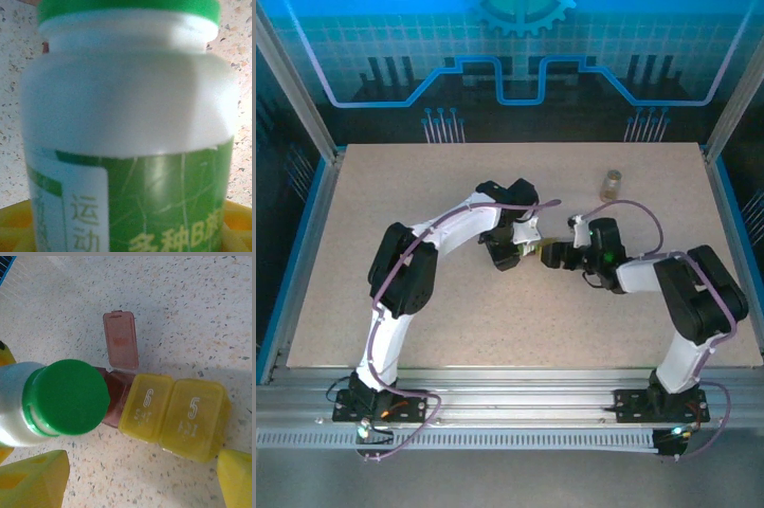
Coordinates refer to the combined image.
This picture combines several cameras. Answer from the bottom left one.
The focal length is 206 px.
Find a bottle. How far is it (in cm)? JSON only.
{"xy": [8, 408], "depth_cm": 10.0}
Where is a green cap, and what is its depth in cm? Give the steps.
Location: (65, 397)
Endpoints: (22, 409), (106, 388)
Apparent size = sqrt((106 - 22)^2 + (409 - 388)^2) = 87 px
Physical size: about 4.2 cm
Distance = focal length * physical size / apparent size = 206 * 4.2 / 87 = 9.9 cm
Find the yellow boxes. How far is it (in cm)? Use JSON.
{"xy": [178, 413], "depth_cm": 11.0}
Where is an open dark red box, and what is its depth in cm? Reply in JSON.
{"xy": [114, 398], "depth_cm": 13.7}
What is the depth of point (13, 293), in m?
0.449
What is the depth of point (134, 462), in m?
0.141
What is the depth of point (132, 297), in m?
0.207
